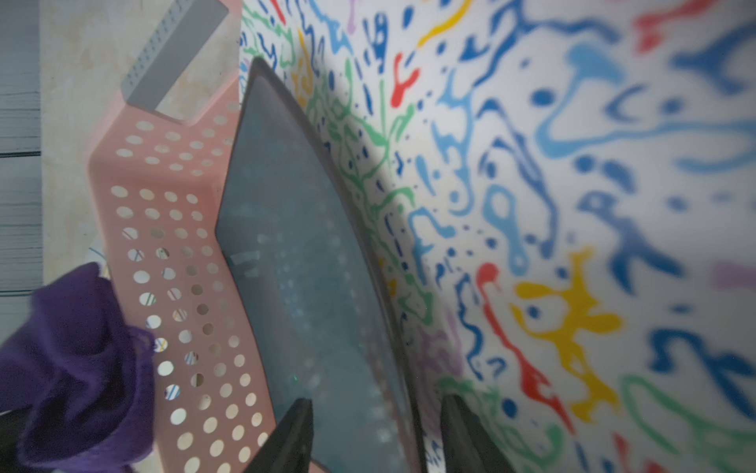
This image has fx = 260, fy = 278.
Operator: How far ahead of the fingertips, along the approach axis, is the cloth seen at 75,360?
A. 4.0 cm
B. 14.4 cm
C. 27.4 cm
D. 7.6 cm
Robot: A
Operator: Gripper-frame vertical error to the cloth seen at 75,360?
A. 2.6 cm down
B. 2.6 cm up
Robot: A
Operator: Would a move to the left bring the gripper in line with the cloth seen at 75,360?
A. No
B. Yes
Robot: B
